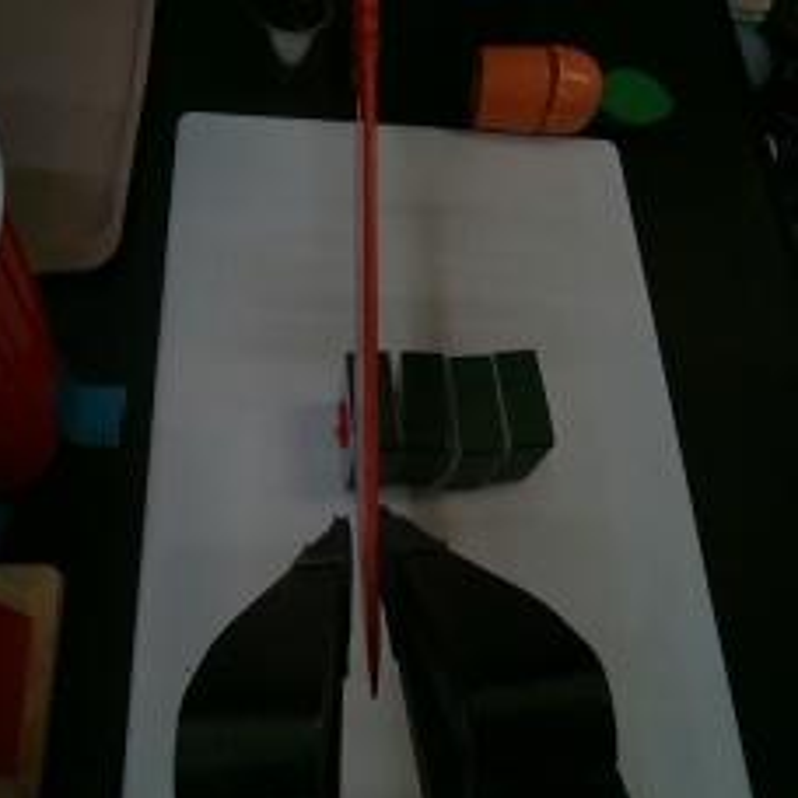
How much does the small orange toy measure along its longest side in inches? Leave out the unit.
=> 3.0
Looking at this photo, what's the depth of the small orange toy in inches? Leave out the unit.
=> 12.3
